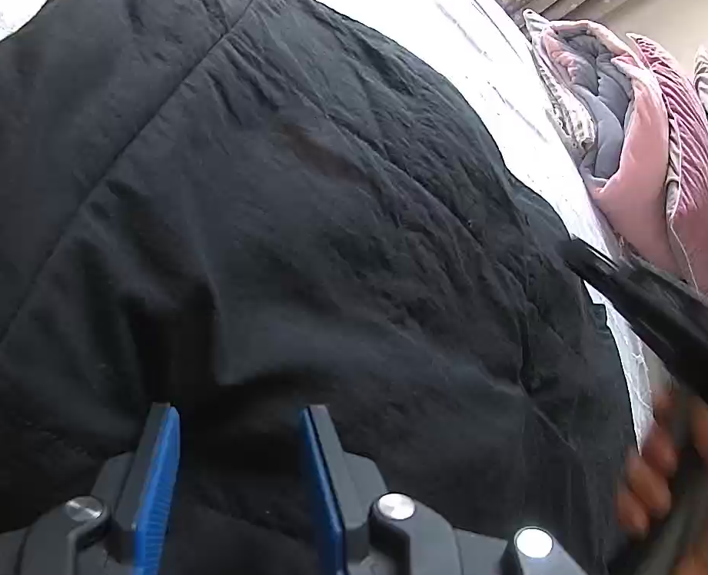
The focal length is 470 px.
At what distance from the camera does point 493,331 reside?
9.20 inches

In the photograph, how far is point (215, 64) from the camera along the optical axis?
0.157m

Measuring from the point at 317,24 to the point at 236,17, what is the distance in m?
0.070

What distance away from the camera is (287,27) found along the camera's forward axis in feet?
0.700

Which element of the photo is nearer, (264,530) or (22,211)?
(22,211)

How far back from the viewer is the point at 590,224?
30.03 inches

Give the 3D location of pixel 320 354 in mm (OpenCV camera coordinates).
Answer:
(-10, 20, 142)

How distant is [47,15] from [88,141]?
5.6 cm

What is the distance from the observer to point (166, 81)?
0.135 m

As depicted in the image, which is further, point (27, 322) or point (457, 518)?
point (457, 518)

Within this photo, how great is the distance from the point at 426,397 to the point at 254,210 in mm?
92

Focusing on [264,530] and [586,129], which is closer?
[264,530]

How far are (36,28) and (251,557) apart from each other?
0.164 m

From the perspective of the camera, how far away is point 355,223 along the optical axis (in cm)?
17.9

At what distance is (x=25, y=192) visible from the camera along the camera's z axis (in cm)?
8.7

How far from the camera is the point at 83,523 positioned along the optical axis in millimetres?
59

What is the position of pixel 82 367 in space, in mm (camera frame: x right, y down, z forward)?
(-58, 17, 89)

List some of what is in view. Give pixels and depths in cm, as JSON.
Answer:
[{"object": "large black padded garment", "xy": [218, 201], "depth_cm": 13.5}]
